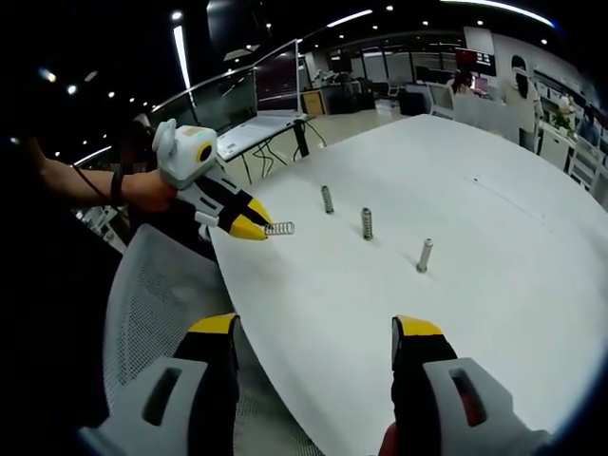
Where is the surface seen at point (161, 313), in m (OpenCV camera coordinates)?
(-0.205, 0.109, 0.200)

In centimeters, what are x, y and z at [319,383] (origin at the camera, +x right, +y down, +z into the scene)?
(0.9, 17.1, 18.3)

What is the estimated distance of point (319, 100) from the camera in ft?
14.172

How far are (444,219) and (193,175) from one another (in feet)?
1.329

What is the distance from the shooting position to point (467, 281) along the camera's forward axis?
0.717 ft

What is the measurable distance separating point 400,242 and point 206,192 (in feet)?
1.001

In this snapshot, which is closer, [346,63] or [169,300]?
[169,300]

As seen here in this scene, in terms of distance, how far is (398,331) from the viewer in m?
0.084

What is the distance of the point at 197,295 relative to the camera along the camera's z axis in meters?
0.278

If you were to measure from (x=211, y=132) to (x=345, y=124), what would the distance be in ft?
13.435

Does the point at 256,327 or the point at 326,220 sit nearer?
the point at 256,327

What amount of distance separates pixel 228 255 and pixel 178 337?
8.02 inches

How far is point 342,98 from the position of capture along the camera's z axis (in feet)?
13.895

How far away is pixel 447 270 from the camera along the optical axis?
0.243m

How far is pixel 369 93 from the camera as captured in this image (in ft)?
13.553

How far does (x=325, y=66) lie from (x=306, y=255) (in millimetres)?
6040

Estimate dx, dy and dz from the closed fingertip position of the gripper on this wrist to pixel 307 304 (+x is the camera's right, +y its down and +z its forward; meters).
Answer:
(-0.010, 0.037, 0.139)

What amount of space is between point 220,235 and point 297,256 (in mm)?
217

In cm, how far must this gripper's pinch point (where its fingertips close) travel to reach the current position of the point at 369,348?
12.3

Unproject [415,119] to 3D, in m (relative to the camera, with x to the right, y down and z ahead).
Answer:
(0.526, -0.577, 0.803)

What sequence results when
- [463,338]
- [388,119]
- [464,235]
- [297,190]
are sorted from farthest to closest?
1. [388,119]
2. [297,190]
3. [464,235]
4. [463,338]

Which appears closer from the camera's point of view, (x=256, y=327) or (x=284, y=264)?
(x=256, y=327)

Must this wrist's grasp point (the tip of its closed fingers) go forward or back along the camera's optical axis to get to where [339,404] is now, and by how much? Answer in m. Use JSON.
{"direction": "forward", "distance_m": 0.033}

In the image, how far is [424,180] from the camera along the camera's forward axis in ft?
1.341

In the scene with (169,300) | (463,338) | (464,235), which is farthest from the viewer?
(464,235)

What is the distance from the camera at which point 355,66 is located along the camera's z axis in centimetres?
392.7

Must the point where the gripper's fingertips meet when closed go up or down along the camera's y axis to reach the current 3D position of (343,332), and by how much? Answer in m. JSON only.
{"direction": "down", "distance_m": 0.061}
